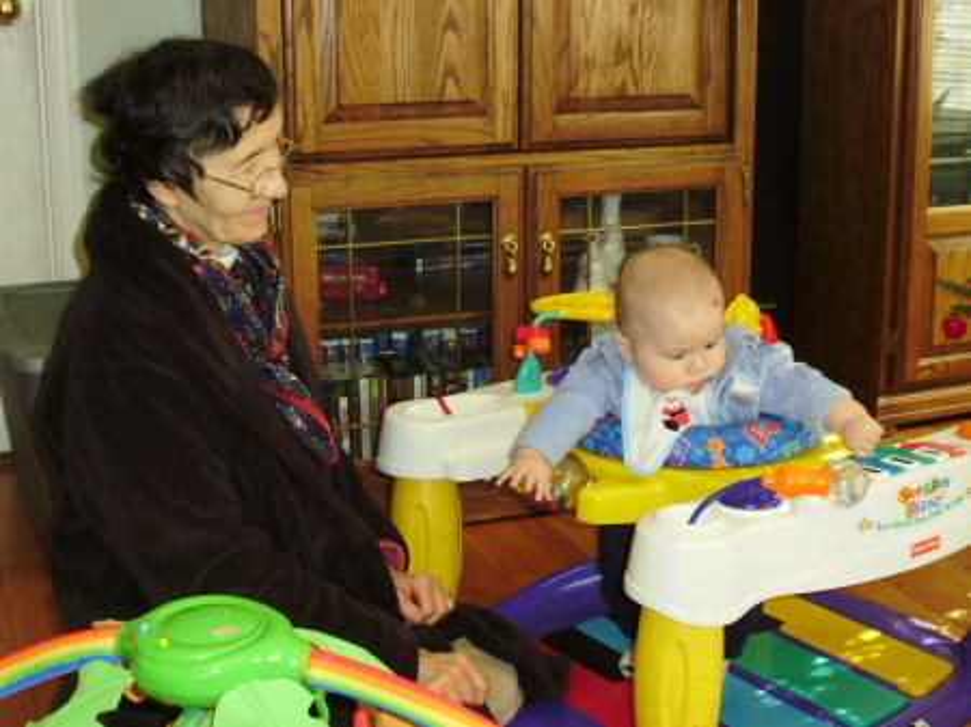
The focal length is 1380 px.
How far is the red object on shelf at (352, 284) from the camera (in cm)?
261.6
